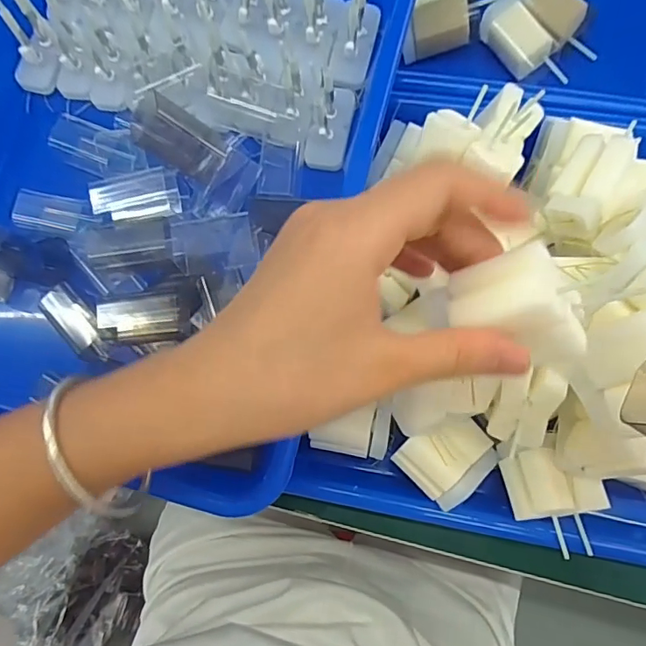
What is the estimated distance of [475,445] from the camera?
270mm

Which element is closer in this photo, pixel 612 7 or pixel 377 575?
pixel 612 7

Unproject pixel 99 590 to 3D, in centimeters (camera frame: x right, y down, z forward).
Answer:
(-40.3, 48.4, 83.1)

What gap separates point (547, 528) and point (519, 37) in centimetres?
29.5

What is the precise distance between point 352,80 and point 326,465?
0.23 metres

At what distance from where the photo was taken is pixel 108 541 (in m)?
0.88

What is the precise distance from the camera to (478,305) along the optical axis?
0.578ft

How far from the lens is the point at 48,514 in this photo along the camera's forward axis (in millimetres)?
221

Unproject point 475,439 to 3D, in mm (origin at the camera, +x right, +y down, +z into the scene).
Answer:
(85, 67, 272)

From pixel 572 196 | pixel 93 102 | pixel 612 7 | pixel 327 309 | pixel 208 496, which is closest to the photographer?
pixel 327 309

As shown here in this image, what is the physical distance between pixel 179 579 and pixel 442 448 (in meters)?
0.31

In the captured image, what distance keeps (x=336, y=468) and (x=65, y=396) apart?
14.8 cm

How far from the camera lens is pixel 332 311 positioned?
15.3 centimetres

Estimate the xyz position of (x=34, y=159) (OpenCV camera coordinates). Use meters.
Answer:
(-0.191, -0.104, 0.345)

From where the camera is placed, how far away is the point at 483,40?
354mm

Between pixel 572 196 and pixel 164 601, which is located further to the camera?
pixel 164 601

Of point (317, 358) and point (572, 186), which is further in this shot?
point (572, 186)

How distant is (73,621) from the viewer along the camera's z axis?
778 mm

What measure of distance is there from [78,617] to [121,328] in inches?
30.93

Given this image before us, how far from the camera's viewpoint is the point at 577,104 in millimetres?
333

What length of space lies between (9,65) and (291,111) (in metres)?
0.18

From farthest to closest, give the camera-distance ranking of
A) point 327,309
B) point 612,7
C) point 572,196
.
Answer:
1. point 612,7
2. point 572,196
3. point 327,309

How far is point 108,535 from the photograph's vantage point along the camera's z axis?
2.889ft
